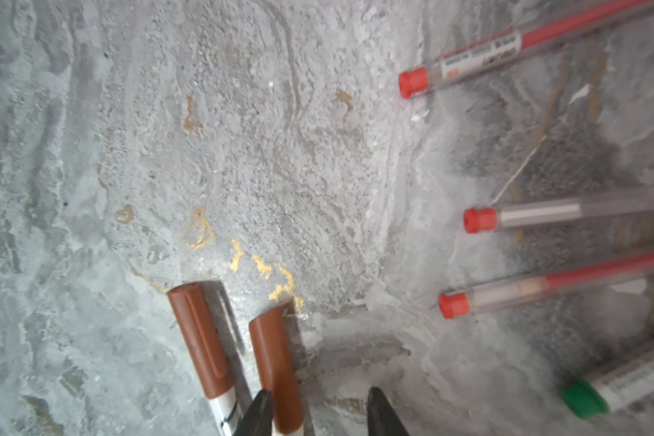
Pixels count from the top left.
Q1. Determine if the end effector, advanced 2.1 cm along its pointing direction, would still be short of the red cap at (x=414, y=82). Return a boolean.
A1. true

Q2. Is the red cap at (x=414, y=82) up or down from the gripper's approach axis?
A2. up

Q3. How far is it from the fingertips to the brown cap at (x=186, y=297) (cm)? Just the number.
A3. 6.1

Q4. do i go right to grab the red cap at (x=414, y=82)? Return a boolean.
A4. true

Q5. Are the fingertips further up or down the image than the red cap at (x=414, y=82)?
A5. down

